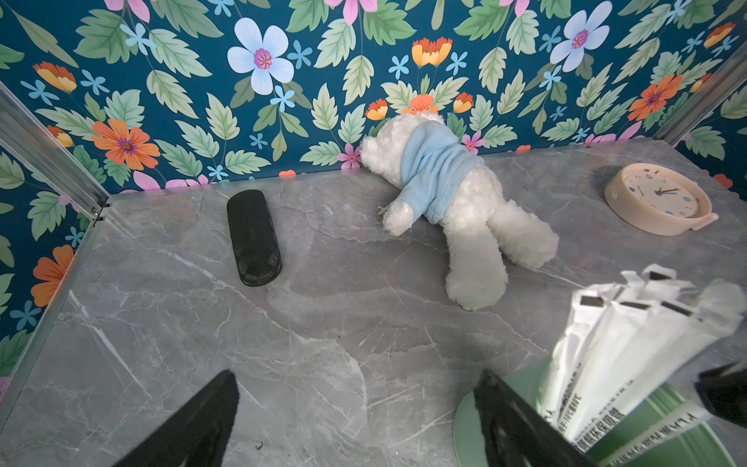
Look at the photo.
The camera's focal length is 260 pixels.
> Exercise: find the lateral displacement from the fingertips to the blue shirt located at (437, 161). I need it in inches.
4.1 in to the right
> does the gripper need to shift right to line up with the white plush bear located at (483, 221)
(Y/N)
Y
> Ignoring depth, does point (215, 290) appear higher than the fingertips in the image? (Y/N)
Y
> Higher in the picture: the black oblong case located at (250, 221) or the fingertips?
the black oblong case located at (250, 221)
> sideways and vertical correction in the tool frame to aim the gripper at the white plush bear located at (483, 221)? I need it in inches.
6.4 in to the right; 2.1 in down
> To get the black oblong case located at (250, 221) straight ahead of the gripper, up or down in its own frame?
down
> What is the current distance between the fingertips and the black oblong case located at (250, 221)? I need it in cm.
34.6 cm
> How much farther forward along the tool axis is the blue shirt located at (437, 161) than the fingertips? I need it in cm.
30.3 cm
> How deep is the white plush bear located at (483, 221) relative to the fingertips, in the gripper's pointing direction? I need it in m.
0.255 m
